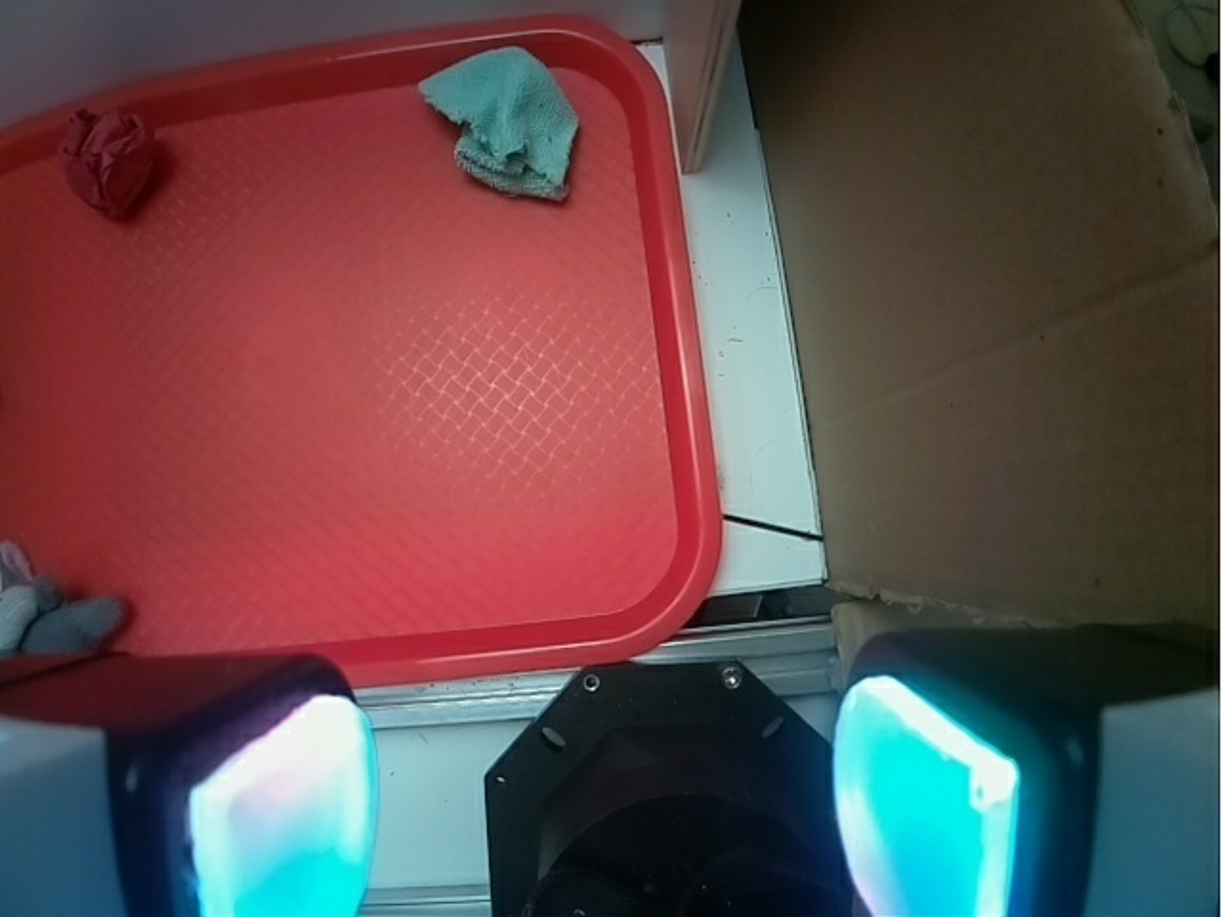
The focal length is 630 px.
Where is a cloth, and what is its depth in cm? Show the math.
Pixel: (516, 115)
Endpoints: (475, 56), (546, 197)
Size in pixels = sqrt((546 - 475)^2 + (197 - 56)^2) = 158 px
True size: about 7.3 cm
Distance from the camera = focal length * true size / size in pixels = 630 * 7.3 / 158 = 29.1 cm
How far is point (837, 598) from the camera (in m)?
0.286
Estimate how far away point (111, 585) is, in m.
0.297
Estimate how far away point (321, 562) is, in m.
0.295
